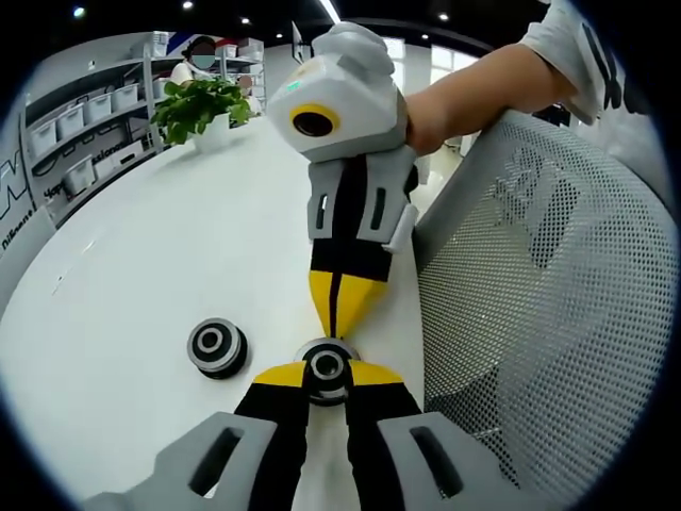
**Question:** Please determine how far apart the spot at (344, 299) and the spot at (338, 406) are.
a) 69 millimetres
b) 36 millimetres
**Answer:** a

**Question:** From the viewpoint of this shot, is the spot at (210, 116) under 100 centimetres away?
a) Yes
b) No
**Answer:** a

